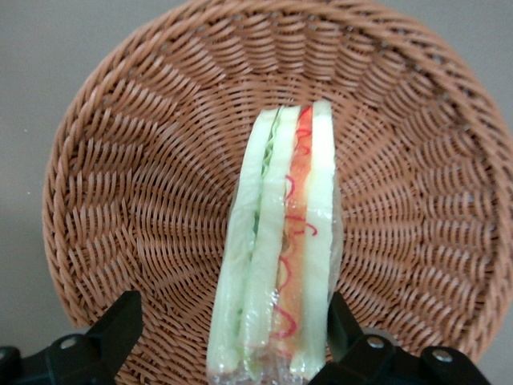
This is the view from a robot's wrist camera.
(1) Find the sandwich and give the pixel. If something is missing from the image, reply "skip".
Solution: 282,240
